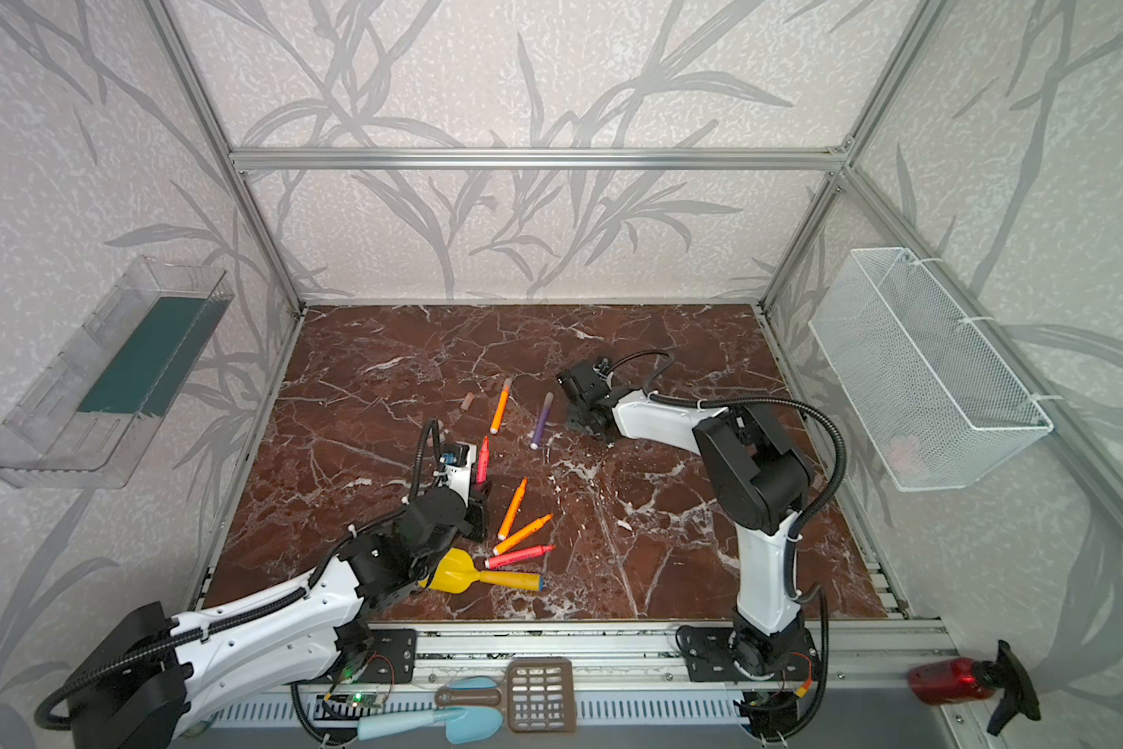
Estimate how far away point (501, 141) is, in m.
0.962
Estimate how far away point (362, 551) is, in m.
0.603
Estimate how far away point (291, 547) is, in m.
0.861
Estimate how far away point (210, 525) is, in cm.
93.6
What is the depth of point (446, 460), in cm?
68.8
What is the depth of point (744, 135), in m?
0.958
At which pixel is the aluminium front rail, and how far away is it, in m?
(906, 677), 0.739 m
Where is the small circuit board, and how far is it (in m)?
(362, 698), 0.718 m
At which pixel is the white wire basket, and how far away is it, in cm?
(924, 419), 78.5 cm
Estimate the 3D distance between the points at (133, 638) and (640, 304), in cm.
109.6
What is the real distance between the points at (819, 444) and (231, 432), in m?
1.213
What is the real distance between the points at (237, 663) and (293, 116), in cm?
86.2
